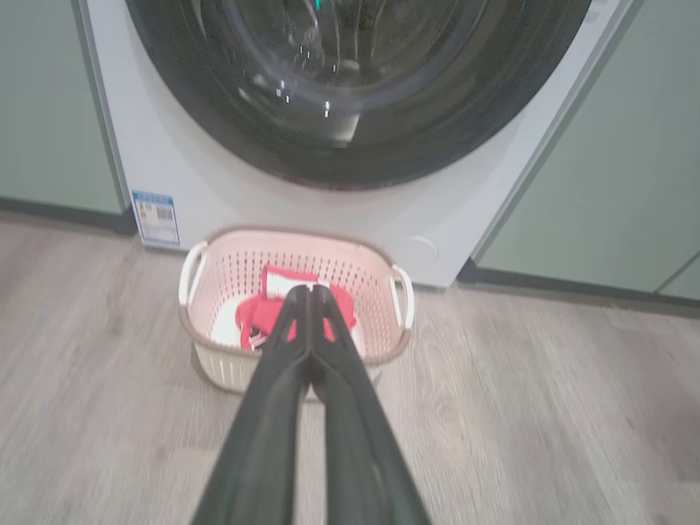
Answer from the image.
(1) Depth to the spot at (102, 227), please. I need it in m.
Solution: It's about 0.697 m away.
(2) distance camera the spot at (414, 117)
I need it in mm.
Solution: 481 mm from the camera.
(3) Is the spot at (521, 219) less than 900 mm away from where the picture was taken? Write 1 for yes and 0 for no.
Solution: 1
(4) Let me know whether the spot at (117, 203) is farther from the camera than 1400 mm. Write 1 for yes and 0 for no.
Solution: 0
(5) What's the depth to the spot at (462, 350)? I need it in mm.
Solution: I'd say 690 mm.
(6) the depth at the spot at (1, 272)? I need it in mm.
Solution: Roughly 588 mm.
